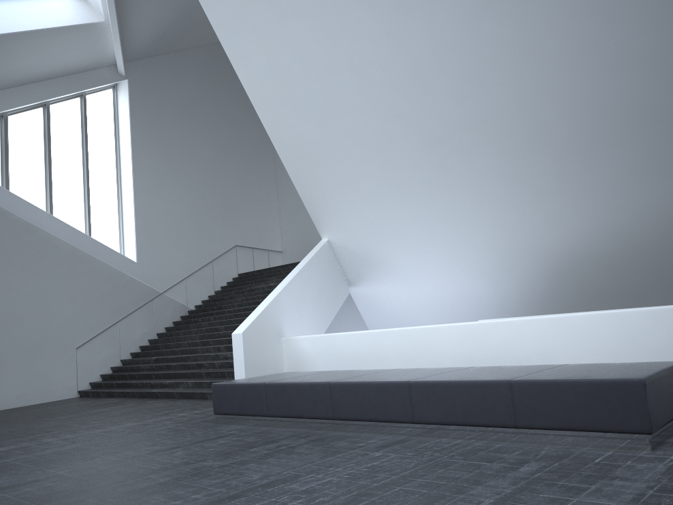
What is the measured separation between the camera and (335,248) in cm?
1736

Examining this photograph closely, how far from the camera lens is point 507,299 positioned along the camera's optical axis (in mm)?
14745

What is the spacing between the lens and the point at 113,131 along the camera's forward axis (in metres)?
19.1

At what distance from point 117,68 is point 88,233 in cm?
532

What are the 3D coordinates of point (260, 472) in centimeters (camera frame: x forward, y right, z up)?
(527, -66, -192)

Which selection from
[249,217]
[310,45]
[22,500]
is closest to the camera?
[22,500]

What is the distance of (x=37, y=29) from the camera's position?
1410 cm

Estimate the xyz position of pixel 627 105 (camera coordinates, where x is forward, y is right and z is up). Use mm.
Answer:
(8890, 4284, 2162)

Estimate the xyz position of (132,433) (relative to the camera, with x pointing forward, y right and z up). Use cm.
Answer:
(830, -281, -249)

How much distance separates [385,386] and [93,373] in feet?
40.4

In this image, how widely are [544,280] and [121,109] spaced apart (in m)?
13.8

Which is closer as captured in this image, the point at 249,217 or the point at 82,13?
the point at 82,13

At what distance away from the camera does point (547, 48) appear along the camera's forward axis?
8.82m

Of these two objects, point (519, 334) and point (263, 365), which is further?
point (263, 365)

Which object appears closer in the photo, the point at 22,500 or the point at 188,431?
the point at 22,500

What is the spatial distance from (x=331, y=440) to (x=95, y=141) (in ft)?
49.1

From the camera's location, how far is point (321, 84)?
12047mm

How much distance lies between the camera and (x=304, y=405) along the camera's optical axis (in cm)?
735

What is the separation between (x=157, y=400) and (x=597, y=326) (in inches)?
350

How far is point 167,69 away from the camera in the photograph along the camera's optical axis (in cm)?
2094

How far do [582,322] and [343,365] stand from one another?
485 centimetres

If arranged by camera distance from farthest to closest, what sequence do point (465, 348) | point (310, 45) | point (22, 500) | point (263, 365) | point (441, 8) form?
point (263, 365) > point (310, 45) > point (465, 348) > point (441, 8) > point (22, 500)

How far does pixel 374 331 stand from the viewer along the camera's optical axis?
11497 millimetres
